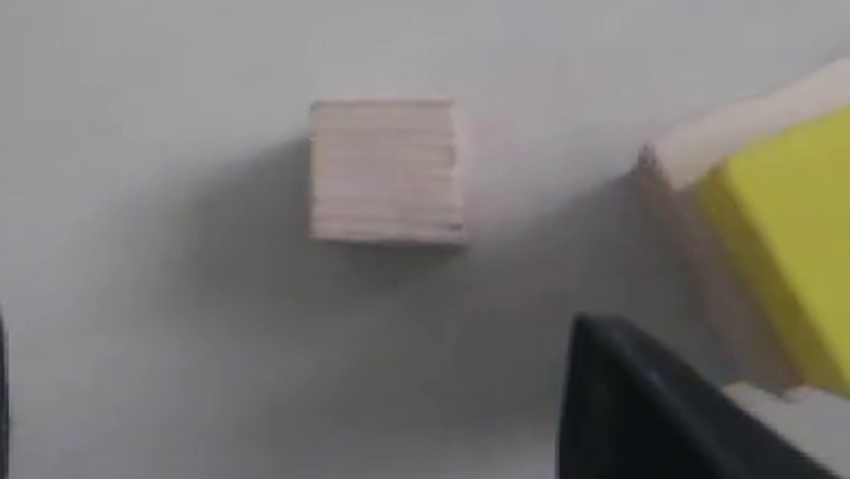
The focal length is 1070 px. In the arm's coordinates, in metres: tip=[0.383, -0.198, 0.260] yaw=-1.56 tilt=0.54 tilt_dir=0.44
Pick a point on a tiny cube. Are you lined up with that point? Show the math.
Tiny cube: at (387, 187)
Going straight down, the gripper lands at: (472, 286)
Offset right in the image: about -0.025 m
Offset up in the image: about 0.034 m
Image right, in the arm's axes = (cos(yaw), sin(yaw)) = (cos(-1.56), sin(-1.56)) = (0.011, -1.000)
Image up, in the arm's axes = (-sin(yaw), cos(yaw)) = (1.000, 0.011)
Move = offset right * image right + offset up * image up = -0.025 * (0.011, -1.000) + 0.034 * (1.000, 0.011) = (0.034, 0.025) m
Goal = tip + move = (0.383, -0.198) + (0.034, 0.025) = (0.417, -0.173) m
Length of the move = sqrt(0.034^2 + 0.025^2) = 0.042 m
Lined up (within 0.02 m)? 0.042 >= 0.02, so no
